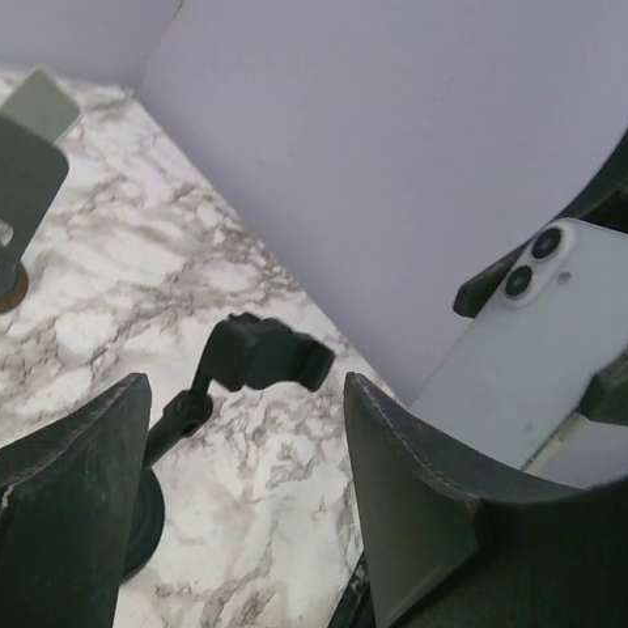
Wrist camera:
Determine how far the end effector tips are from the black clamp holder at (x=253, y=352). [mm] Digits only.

72

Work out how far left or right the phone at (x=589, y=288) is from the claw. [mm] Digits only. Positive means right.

117

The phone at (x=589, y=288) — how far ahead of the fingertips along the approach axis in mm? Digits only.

39

